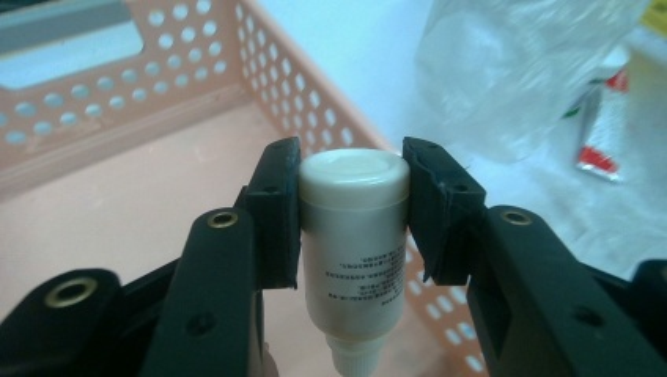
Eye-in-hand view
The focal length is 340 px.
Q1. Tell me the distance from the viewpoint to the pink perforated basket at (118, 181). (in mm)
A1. About 223mm.

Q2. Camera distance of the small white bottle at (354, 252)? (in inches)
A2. I'd say 3.8in.

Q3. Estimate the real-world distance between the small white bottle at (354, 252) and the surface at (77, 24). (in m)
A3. Best guess: 0.206m.

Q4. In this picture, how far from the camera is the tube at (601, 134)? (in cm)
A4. Estimated at 26.9cm.

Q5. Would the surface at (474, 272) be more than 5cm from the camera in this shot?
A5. yes

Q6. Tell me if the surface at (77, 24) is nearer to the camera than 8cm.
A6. no

